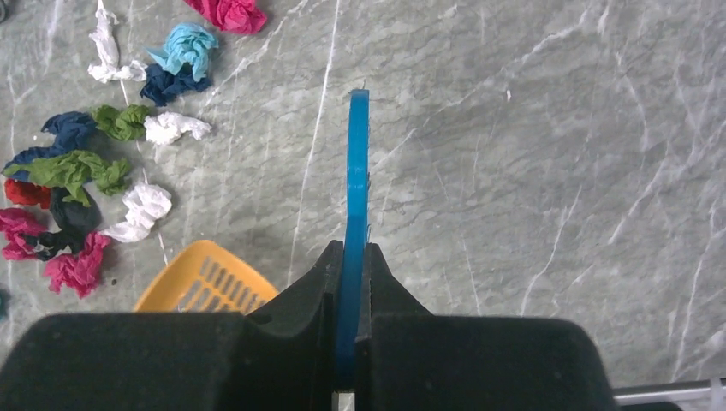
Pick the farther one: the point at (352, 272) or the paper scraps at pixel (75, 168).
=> paper scraps at pixel (75, 168)
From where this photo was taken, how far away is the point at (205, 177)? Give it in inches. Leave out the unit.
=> 13.5
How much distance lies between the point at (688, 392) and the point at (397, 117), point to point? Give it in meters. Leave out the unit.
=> 0.362
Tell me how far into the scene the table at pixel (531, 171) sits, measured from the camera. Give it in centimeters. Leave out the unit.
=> 31.9
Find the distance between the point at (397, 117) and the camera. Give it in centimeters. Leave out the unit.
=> 32.2
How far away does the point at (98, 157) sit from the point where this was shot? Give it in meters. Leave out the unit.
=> 0.318
